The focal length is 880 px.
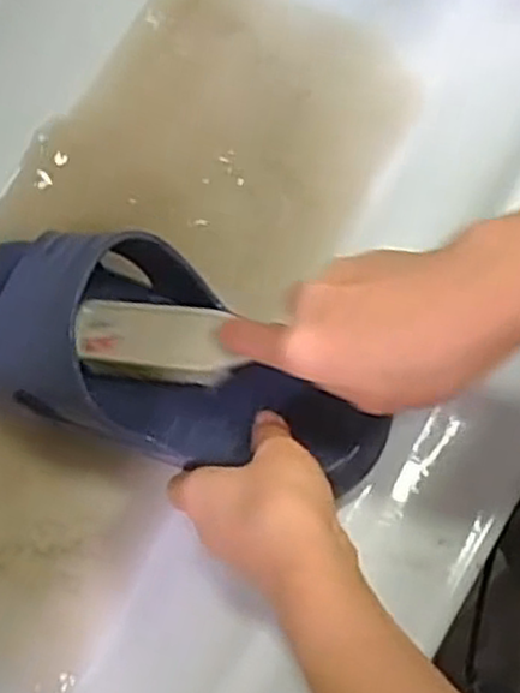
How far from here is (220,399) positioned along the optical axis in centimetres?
47.6

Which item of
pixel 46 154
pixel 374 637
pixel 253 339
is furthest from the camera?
pixel 46 154

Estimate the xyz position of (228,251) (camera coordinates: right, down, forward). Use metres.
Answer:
(-0.022, -0.062, 0.588)

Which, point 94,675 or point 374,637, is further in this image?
point 94,675

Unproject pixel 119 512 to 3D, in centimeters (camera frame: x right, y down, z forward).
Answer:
(-8.6, 10.1, 52.5)

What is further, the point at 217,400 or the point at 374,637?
the point at 217,400

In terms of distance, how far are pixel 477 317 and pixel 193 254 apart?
270 mm

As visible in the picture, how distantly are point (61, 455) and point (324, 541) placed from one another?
0.233 metres

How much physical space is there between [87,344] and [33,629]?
0.172 meters

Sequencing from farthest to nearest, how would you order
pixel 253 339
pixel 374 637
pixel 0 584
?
1. pixel 0 584
2. pixel 253 339
3. pixel 374 637

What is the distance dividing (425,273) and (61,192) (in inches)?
11.67

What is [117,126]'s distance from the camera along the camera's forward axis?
59.1cm

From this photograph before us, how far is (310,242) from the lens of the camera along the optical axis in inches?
23.53

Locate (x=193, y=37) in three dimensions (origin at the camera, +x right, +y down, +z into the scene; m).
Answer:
(-0.047, -0.211, 0.618)

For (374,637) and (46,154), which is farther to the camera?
(46,154)

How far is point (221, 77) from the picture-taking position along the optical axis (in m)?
0.616

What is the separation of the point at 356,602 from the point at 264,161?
0.348m

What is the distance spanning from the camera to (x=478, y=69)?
595 mm

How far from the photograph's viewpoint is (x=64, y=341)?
481 mm

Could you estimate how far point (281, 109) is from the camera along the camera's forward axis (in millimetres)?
617

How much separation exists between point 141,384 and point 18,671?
17.9cm

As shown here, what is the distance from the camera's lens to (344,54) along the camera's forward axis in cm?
62.1

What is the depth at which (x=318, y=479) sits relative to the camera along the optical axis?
0.393m
